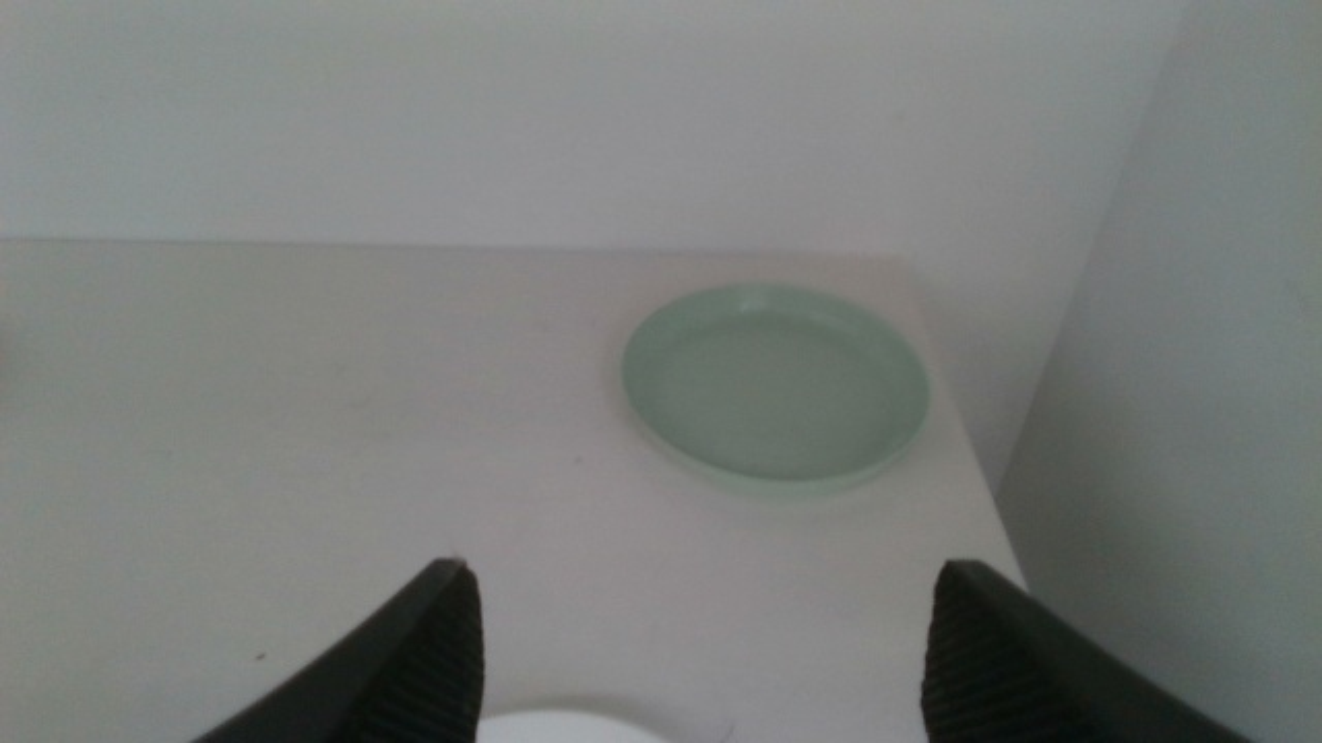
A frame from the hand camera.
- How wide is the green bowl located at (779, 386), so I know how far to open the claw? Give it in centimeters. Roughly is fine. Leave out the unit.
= 18
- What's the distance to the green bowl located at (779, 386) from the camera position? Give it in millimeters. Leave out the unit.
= 586
